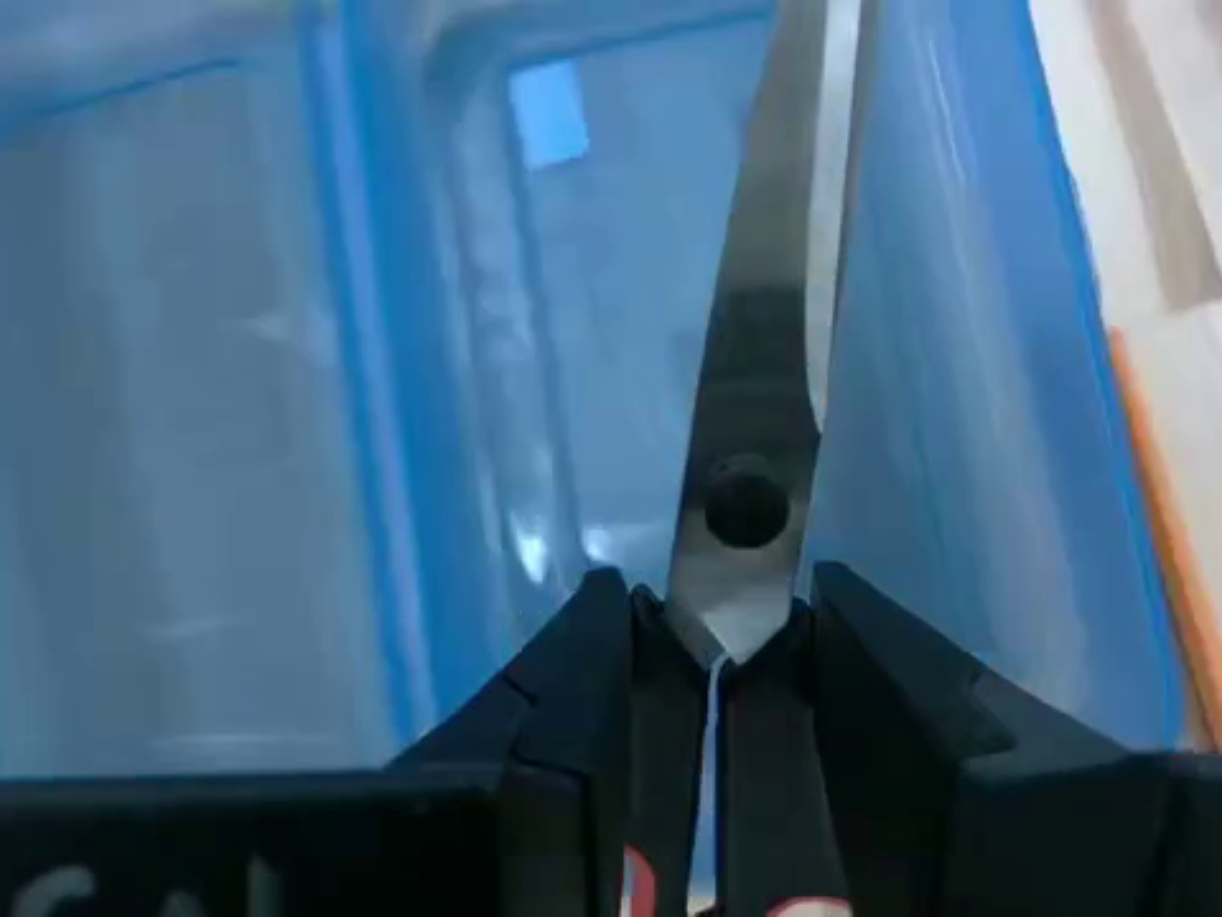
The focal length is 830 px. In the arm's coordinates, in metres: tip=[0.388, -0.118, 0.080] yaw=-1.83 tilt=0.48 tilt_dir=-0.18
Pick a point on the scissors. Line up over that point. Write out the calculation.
Scissors: at (757, 383)
Where the gripper would land: (708, 610)
Offset right in the image ≈ 0.004 m
Offset up in the image ≈ 0.025 m
Image right, in the arm's axes = (cos(yaw), sin(yaw)) = (cos(-1.83), sin(-1.83)) = (-0.256, -0.967)
Image up, in the arm's axes = (-sin(yaw), cos(yaw)) = (0.967, -0.256)
Move = offset right × image right + offset up × image up = 0.004 × (-0.256, -0.967) + 0.025 × (0.967, -0.256) = (0.023, -0.010) m
New position = tip + move = (0.388, -0.118) + (0.023, -0.010) = (0.411, -0.128) m
Distance to move = √(0.023² + (-0.010)²) = 0.025 m
Lined up to begin with (within 0.02 m)? 0.025 ≥ 0.02, so no
